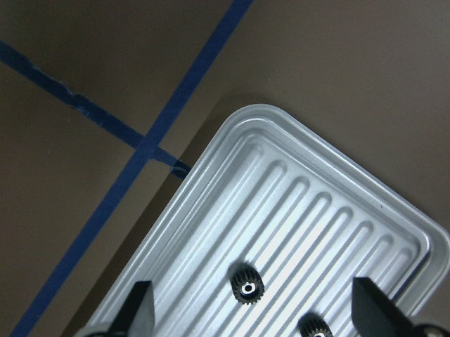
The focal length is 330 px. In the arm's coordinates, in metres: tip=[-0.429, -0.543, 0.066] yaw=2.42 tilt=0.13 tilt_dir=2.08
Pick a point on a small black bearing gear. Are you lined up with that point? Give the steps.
Small black bearing gear: at (247, 286)
Going straight down, the gripper lands at: (233, 242)
Error right in the picture ≈ 0.009 m
Error up in the picture ≈ -0.032 m
Picture right, in the arm's axes = (cos(yaw), sin(yaw)) = (cos(2.42), sin(2.42)) = (-0.751, 0.661)
Picture up, in the arm's axes = (-sin(yaw), cos(yaw)) = (-0.661, -0.751)
Move = error right × picture right + error up × picture up = 0.009 × (-0.751, 0.661) + (-0.032) × (-0.661, -0.751) = (0.014, 0.030) m
Target = tip + move = (-0.429, -0.543) + (0.014, 0.030) = (-0.415, -0.513) m
Length of the move = √(0.014² + 0.030²) = 0.033 m
Lined up (within 0.02 m)? 0.033 ≥ 0.02, so no
